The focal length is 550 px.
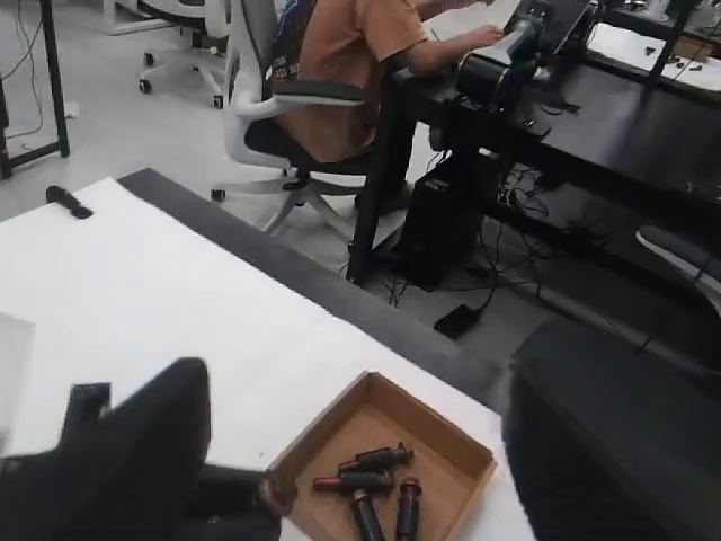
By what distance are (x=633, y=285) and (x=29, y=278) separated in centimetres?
211.5

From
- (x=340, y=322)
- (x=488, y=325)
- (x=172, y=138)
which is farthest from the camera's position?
(x=172, y=138)

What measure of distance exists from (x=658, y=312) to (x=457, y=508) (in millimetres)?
1840

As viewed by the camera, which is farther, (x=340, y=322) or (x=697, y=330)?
(x=697, y=330)

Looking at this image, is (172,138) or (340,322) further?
(172,138)

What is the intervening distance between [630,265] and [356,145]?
3.977 ft

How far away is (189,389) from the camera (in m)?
0.10

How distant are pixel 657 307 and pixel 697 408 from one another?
1068 millimetres

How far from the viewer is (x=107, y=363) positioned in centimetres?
57.9

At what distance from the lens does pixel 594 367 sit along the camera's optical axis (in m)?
1.16

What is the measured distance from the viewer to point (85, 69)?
282.2 cm

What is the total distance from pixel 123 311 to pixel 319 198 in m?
1.42

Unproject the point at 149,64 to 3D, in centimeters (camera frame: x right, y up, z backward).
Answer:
(-115.2, 98.5, -301.9)

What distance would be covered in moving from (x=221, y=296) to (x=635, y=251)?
2.01m

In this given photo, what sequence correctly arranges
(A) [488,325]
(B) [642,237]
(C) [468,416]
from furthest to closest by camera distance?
1. (A) [488,325]
2. (B) [642,237]
3. (C) [468,416]

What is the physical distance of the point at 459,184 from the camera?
1854 millimetres

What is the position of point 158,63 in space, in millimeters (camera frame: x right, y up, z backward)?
(-1114, 1001, -3049)

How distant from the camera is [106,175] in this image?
2153 mm

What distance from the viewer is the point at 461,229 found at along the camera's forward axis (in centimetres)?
196.6

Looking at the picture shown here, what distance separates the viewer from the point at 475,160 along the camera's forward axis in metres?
2.03

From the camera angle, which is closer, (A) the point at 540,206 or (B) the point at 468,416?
(B) the point at 468,416

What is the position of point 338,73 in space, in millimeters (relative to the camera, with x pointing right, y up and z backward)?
(-66, 491, -1576)

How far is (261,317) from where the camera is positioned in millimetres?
672
